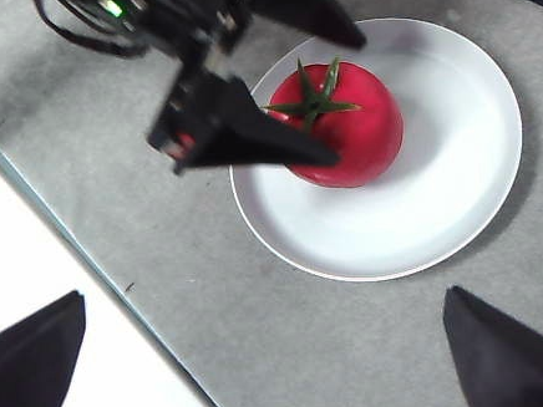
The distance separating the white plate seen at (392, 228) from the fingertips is 23.8 centimetres.
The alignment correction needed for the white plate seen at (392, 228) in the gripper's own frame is 7.9 centimetres right and 8.7 centimetres down.
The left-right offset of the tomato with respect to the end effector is 4.3 centimetres right.
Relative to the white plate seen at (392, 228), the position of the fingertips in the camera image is lower.
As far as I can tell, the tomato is 33.0 centimetres from the camera.
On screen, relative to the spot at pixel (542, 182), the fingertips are lower.
